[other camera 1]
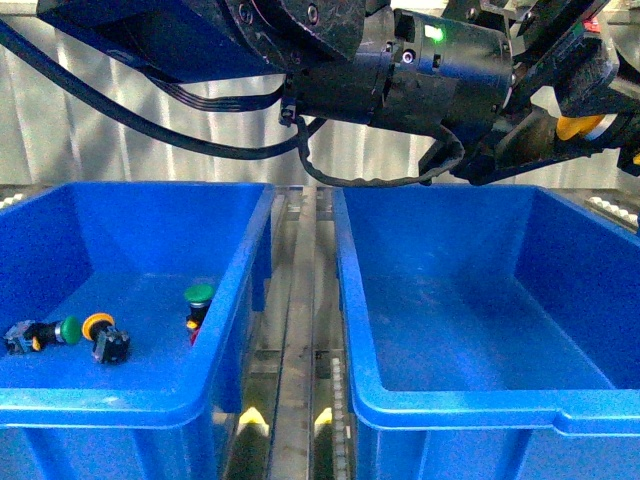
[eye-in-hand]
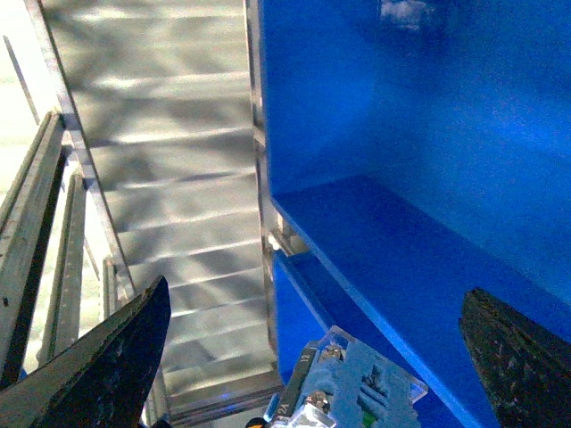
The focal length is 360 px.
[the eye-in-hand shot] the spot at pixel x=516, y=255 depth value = 36.3 cm
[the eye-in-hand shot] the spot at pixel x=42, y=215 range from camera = 62.0 cm
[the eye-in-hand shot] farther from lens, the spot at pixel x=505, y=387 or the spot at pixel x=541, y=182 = the spot at pixel x=541, y=182
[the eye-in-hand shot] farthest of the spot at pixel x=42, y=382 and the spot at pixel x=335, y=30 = the spot at pixel x=335, y=30
